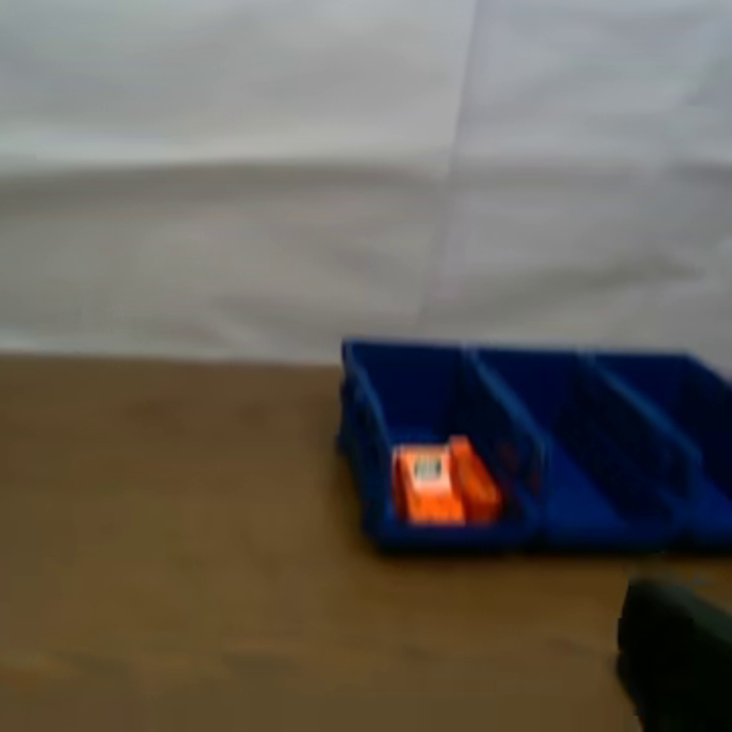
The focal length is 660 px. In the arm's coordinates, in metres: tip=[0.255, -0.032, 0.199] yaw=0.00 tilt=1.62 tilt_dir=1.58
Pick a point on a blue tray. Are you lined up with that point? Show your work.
Blue tray: pixel (643, 460)
Spot straight below the gripper: below the picture
Offset right in the picture ≈ 0.232 m
Offset up in the picture ≈ 0.316 m
Picture right, in the arm's axes = (cos(yaw), sin(yaw)) = (cos(0.00), sin(0.00)) = (1.000, 0.000)
Picture up, in the arm's axes = (-sin(yaw), cos(yaw)) = (0.000, 1.000)
Move = offset right · picture right + offset up · picture up = 0.232 · (1.000, 0.000) + 0.316 · (0.000, 1.000) = (0.232, 0.316) m
Goal = tip + move = (0.255, -0.032) + (0.232, 0.316) = (0.487, 0.284) m
Distance to move = √(0.232² + 0.316²) = 0.392 m
Lined up (within 0.02 m)? 0.392 ≥ 0.02, so no
